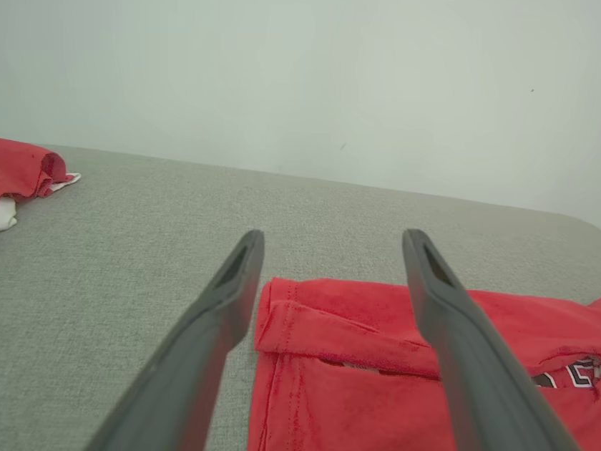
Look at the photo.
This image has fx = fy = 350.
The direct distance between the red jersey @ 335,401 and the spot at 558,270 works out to 35.0 centimetres.
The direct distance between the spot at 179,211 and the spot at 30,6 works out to 51.0 centimetres.
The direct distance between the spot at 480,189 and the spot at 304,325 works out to 74.3 centimetres.
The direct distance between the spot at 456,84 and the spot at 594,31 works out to 30.9 centimetres.
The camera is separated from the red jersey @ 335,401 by 18.7 centimetres.
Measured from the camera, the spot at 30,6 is 56.3 centimetres away.
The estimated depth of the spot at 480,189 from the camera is 79.8 centimetres.
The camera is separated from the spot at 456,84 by 68.1 centimetres.
